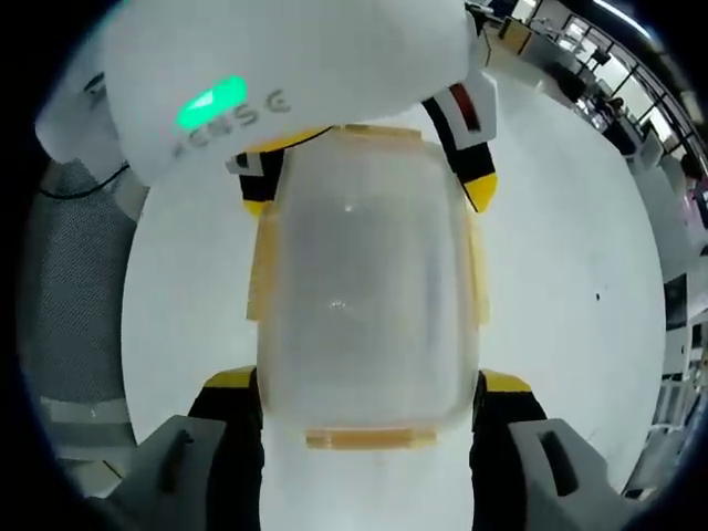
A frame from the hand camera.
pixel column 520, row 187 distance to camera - 220 mm.
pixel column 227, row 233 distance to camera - 184 mm.
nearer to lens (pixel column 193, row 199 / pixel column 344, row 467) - Pixel column 344, row 467.
